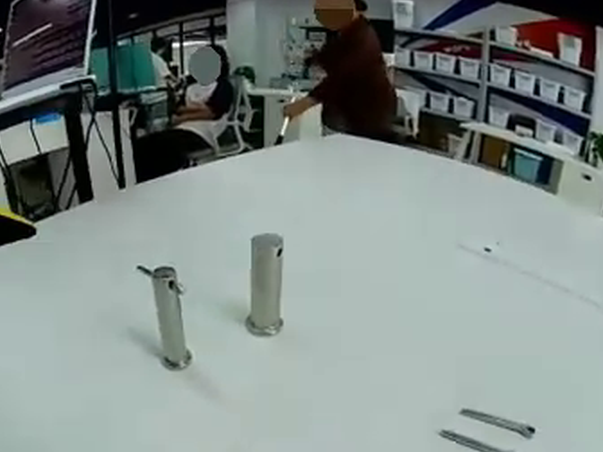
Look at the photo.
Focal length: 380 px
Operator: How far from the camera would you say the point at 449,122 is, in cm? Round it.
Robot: 478 centimeters
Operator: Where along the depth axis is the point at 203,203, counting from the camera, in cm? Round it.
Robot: 47 centimeters
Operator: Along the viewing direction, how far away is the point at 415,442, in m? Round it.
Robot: 0.17 meters
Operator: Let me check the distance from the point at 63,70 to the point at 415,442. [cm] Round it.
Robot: 66 centimeters
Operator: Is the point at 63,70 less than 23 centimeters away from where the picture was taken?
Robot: no
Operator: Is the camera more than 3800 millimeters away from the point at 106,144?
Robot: no
